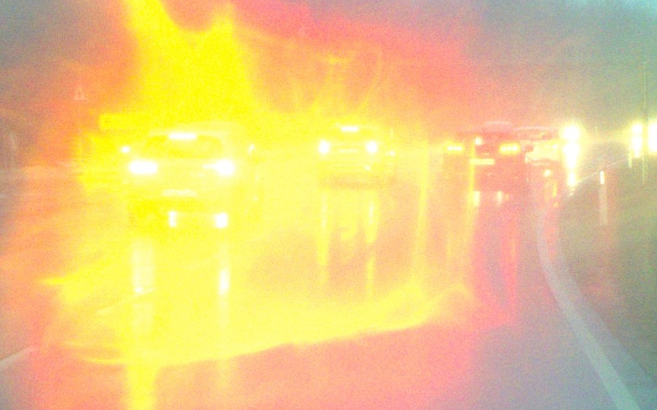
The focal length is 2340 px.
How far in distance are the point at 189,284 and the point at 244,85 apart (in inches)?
1588

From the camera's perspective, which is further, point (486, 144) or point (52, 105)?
point (52, 105)

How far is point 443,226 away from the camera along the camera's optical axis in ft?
155

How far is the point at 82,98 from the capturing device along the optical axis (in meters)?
75.4

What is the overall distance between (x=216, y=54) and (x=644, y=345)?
57.5 meters

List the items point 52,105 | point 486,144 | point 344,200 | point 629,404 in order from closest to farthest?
point 629,404
point 486,144
point 344,200
point 52,105

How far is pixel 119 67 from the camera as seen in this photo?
2963 inches

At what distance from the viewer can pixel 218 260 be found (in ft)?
116

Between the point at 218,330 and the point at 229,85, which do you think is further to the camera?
the point at 229,85

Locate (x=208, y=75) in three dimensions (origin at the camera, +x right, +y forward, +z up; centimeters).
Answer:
(-383, 7518, 414)

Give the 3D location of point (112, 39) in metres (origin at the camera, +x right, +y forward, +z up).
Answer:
(-6.89, 75.10, 5.28)

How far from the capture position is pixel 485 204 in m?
47.1

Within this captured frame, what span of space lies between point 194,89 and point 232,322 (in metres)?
40.2

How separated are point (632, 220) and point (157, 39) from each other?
42.0 m

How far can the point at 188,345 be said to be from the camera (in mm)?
35244

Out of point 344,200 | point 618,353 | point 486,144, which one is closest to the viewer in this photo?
point 618,353

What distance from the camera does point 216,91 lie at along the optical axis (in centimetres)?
7533

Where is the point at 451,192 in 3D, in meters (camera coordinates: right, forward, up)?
(2.46, 47.11, 0.26)

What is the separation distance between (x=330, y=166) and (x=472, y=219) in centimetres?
1283

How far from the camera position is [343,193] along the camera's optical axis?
59.6 m

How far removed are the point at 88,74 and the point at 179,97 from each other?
3032 millimetres

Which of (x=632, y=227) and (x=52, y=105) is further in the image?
(x=52, y=105)

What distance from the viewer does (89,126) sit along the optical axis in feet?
247
